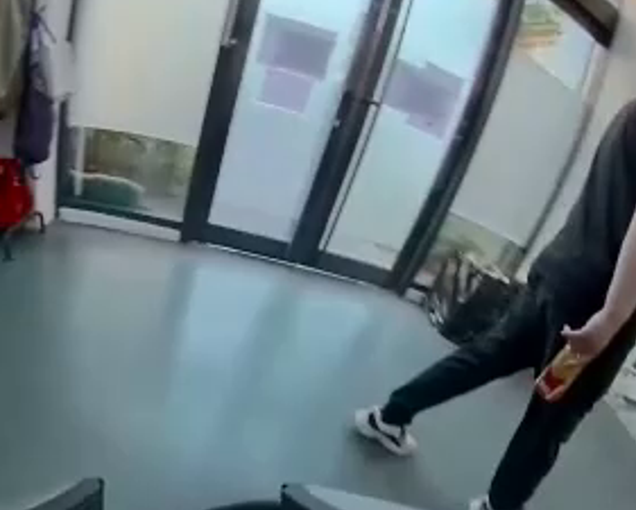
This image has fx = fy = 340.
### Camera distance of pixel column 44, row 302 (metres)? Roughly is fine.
Approx. 1.2 metres.

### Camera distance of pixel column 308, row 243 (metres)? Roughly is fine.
Approx. 2.5 metres.

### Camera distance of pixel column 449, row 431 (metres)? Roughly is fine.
Approx. 1.5 metres.

